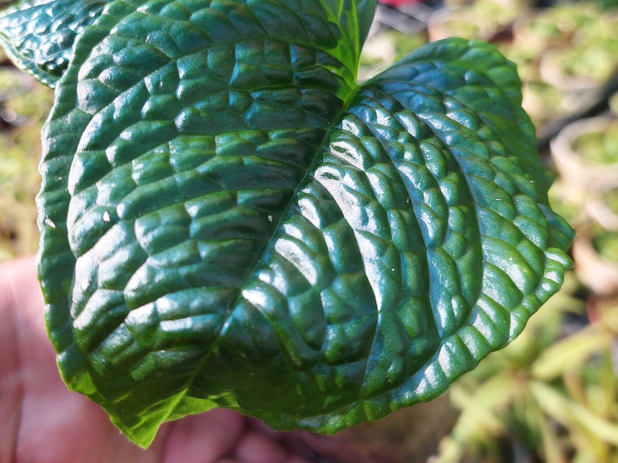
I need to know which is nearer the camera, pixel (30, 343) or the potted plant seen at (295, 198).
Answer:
potted plant seen at (295, 198)
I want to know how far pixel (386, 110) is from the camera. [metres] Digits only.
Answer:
0.367
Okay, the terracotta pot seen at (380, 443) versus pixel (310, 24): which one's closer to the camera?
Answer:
pixel (310, 24)
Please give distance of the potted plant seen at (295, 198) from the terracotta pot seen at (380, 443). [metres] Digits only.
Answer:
0.154
